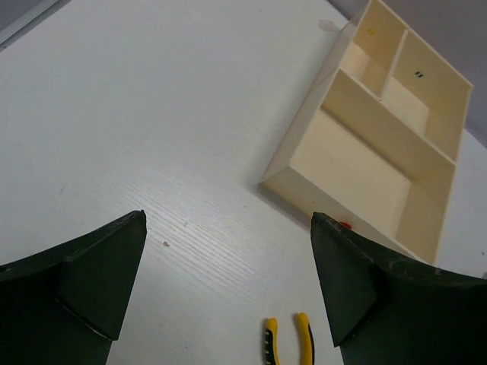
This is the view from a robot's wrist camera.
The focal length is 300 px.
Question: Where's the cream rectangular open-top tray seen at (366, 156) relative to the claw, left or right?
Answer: right

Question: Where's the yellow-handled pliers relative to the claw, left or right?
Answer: right

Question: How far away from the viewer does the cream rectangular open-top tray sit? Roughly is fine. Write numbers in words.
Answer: forty-five centimetres

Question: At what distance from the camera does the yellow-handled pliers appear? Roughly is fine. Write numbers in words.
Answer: thirty-four centimetres

